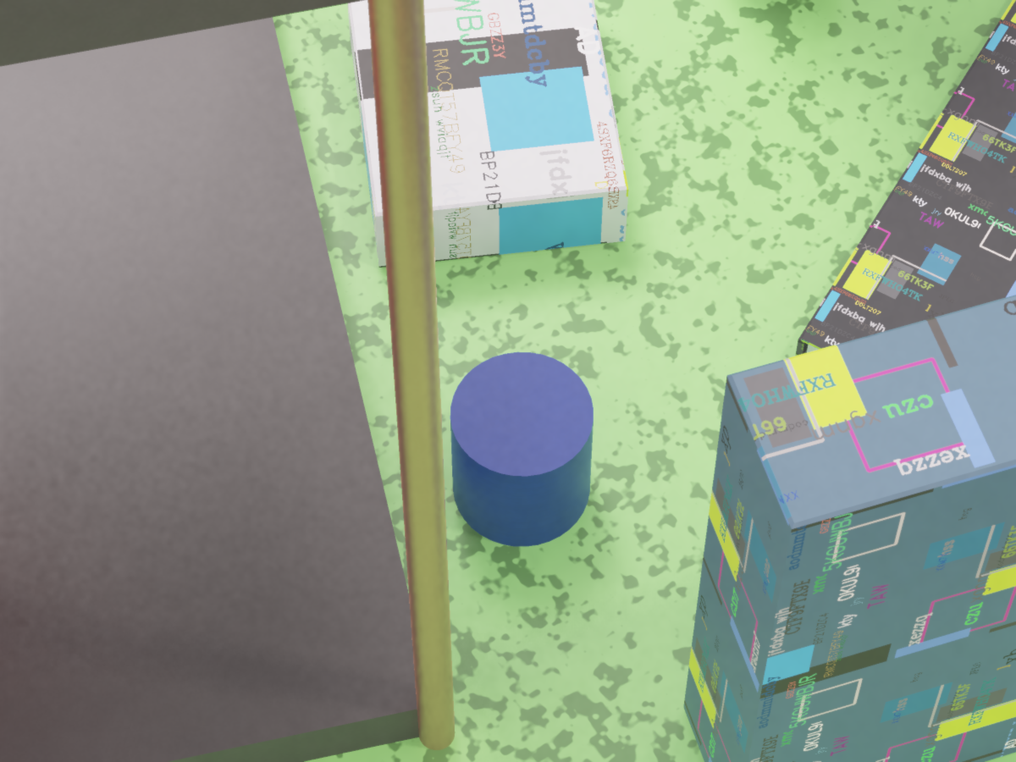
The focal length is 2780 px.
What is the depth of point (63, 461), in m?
0.750
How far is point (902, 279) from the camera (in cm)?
78.4
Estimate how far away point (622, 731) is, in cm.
72.9
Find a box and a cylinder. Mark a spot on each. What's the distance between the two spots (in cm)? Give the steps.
Box: pixel (509, 127), depth ≈ 79.5 cm
Cylinder: pixel (521, 448), depth ≈ 72.7 cm
Gap across the image ≈ 9.0 cm
Depth gap = 79.5 - 72.7 = 6.8 cm
Straight-line distance = √(gap across the image² + depth gap²) = √(9.0² + 6.8²) = 11.3 cm
